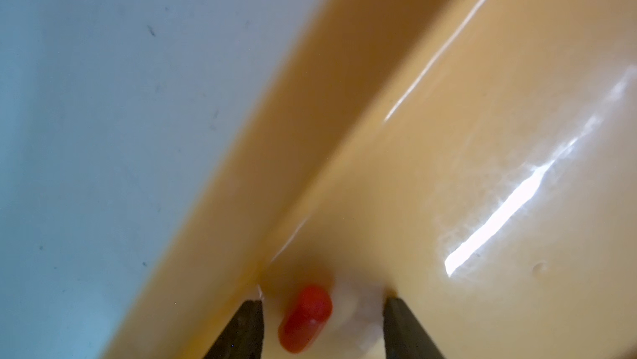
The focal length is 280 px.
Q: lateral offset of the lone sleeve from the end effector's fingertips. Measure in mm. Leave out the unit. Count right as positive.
-6
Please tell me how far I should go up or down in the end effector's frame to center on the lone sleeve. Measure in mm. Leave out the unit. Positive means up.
-2
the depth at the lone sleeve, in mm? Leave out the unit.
94
